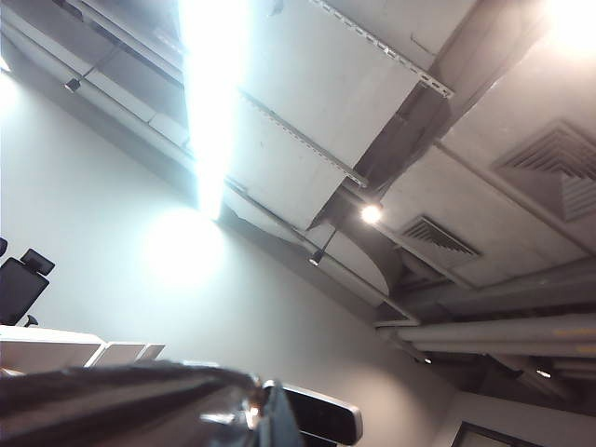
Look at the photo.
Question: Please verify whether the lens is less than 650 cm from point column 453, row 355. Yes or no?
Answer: yes

